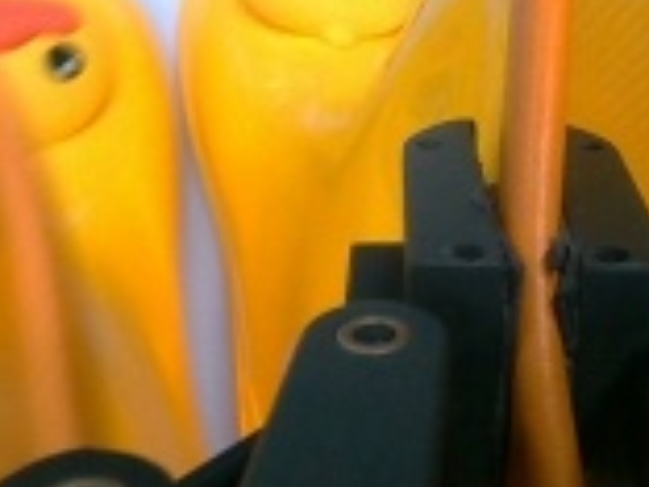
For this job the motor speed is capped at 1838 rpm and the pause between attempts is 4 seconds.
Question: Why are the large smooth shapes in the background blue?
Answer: They aren't blue; they are yellow.

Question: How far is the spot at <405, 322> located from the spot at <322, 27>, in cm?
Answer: About 18.3cm apart.

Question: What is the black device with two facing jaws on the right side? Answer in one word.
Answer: Gripper

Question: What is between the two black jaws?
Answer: A long, thin, rod-like orange object is between the jaws.

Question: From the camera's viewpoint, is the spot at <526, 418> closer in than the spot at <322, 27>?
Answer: Yes.

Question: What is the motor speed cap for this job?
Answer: The motor speed is capped at 1838 rpm.

